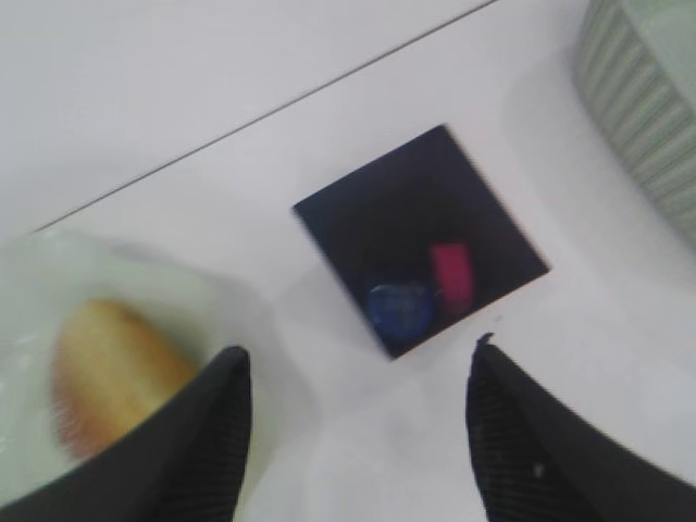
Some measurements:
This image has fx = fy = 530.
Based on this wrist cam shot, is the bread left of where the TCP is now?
Yes.

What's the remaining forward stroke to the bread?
4.2 inches.

